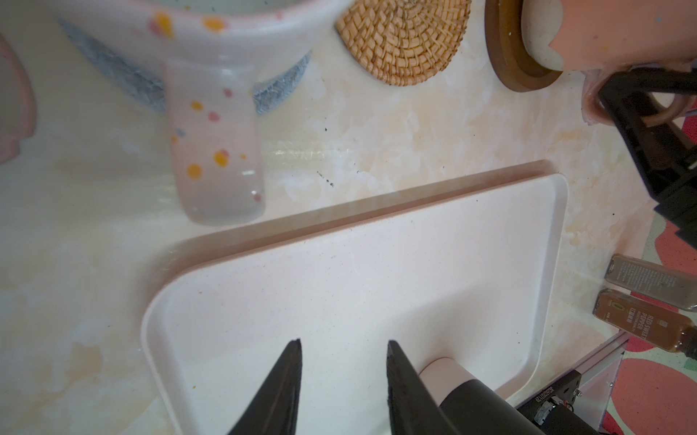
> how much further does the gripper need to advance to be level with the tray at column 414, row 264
10.3 cm.
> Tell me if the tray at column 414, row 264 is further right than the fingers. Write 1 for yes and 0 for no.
1
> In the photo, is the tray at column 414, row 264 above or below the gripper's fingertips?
Above.
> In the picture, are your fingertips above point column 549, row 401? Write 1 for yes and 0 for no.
1.
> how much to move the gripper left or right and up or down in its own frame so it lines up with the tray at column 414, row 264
5.9 cm to the right, 4.1 cm down.
